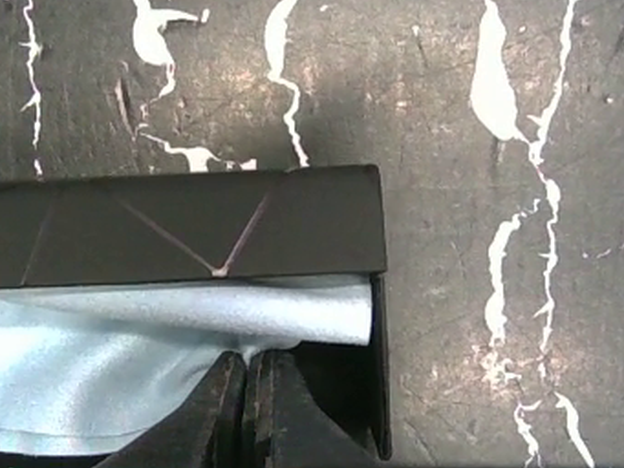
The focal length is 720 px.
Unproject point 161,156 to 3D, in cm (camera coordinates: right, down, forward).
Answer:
(-3.1, -1.6, 14.9)

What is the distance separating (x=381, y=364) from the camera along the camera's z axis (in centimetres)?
14.0

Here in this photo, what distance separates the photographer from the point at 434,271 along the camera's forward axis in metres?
0.152

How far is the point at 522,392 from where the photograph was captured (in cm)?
15.6

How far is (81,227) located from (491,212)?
0.082 m

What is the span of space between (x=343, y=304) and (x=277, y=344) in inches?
0.82

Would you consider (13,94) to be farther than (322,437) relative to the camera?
Yes

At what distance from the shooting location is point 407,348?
0.154m

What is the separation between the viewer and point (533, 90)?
0.486 feet

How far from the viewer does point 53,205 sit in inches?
4.80

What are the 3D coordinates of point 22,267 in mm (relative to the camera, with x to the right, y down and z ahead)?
(-49, 6, 119)

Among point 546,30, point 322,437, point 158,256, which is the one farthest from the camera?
point 546,30

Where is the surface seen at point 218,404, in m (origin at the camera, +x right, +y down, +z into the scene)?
(-0.014, 0.026, 0.107)

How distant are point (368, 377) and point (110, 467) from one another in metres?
0.074

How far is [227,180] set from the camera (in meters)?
0.124

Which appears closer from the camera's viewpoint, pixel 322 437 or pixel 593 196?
pixel 322 437

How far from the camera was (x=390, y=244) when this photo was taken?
0.152 meters

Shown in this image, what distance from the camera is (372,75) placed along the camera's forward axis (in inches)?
5.82

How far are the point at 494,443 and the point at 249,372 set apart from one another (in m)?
0.059

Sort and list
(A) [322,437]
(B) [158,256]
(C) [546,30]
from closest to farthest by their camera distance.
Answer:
(A) [322,437] < (B) [158,256] < (C) [546,30]

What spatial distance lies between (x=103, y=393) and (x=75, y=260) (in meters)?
0.041

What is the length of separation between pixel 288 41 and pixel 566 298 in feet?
0.259
